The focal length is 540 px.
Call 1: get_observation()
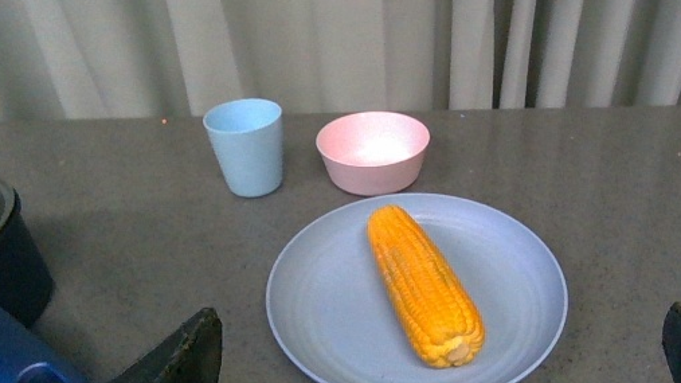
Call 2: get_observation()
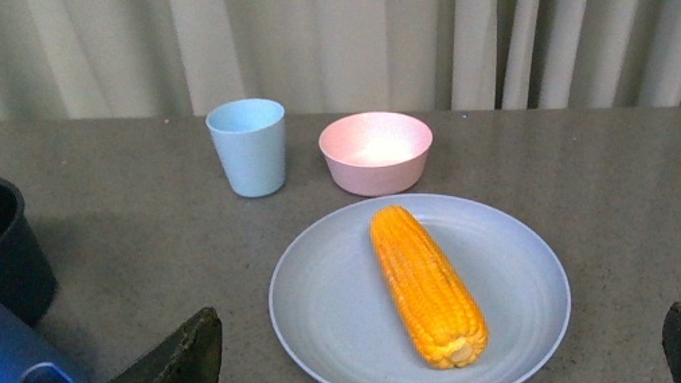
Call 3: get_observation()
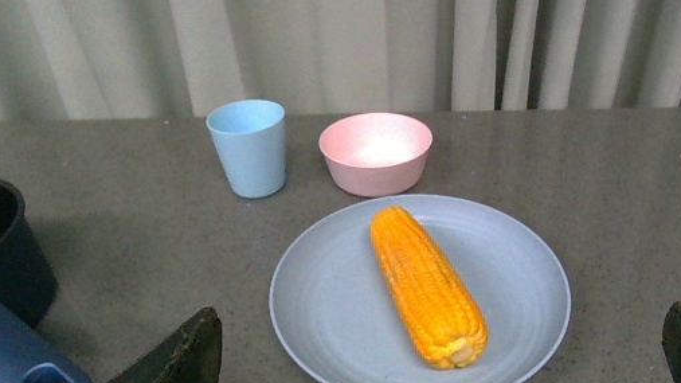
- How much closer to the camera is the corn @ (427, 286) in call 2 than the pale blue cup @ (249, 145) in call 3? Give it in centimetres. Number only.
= 13.8
